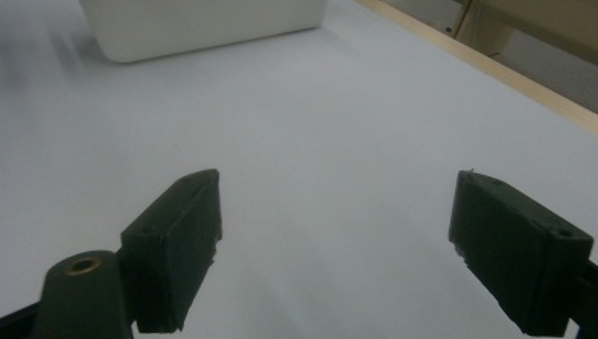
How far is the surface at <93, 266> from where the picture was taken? 6.4 cm
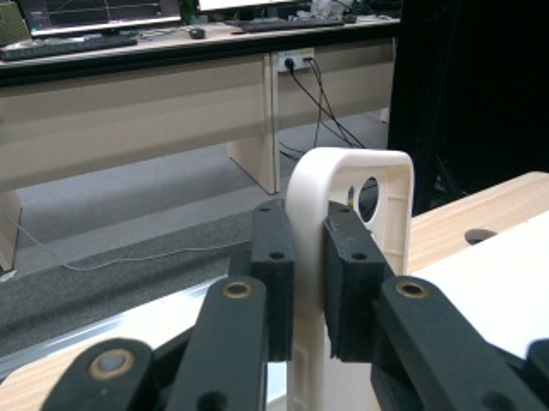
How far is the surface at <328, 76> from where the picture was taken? 171.1 cm
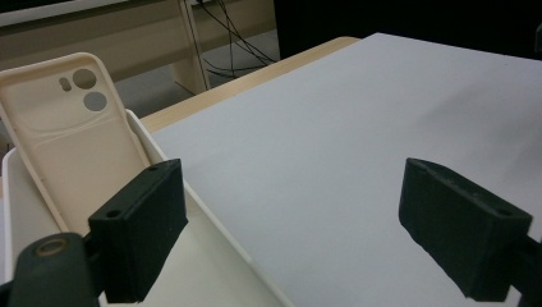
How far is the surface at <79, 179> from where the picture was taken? 23.7 cm
